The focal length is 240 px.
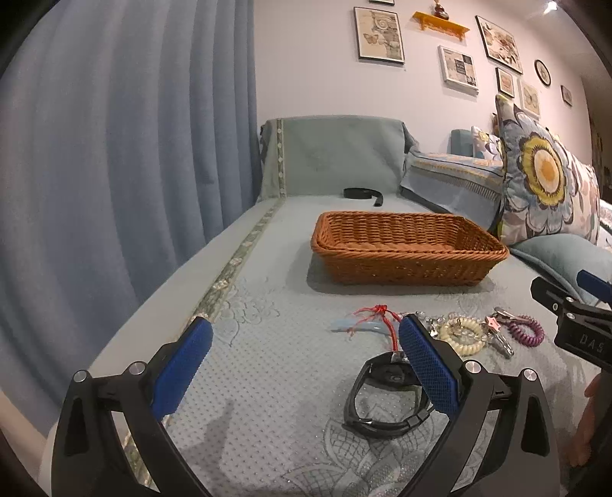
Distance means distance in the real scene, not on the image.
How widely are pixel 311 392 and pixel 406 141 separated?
137.4cm

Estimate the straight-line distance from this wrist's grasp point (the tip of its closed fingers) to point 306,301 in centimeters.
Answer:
16.4

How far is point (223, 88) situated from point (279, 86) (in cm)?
62.6

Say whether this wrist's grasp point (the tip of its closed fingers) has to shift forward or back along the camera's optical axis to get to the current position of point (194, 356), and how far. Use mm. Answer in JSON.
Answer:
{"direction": "back", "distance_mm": 43}

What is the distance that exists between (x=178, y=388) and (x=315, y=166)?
3.955ft

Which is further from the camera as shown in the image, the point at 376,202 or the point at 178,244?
the point at 376,202

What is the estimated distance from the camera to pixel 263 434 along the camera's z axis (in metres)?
0.132

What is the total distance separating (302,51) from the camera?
1.062m

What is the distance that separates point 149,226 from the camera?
432 millimetres

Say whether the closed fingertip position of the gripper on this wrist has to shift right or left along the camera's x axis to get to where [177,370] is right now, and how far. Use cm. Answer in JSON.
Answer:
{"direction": "left", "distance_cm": 4.8}

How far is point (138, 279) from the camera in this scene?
16.02 inches

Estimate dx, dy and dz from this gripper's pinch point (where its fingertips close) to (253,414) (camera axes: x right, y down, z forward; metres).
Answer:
(-0.041, 0.091, 0.019)

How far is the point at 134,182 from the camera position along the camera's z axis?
376mm

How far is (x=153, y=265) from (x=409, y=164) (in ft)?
3.974

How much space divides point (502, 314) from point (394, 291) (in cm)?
15.2

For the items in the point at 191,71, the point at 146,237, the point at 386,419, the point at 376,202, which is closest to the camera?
the point at 386,419

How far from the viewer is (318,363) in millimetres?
198

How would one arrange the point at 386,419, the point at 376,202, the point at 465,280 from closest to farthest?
the point at 386,419, the point at 465,280, the point at 376,202

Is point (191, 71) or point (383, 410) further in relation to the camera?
point (191, 71)

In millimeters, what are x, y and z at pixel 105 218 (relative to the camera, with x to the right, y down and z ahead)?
(-362, -63, 307)

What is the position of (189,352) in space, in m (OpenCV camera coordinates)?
(-0.049, 0.042, 0.085)

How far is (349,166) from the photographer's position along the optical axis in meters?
1.151

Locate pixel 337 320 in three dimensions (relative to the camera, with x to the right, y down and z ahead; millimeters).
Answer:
(36, 75, 254)

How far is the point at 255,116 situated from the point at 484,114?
1.619 m

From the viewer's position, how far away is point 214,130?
724 millimetres

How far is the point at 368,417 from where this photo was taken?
141 mm

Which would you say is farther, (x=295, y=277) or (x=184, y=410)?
(x=295, y=277)
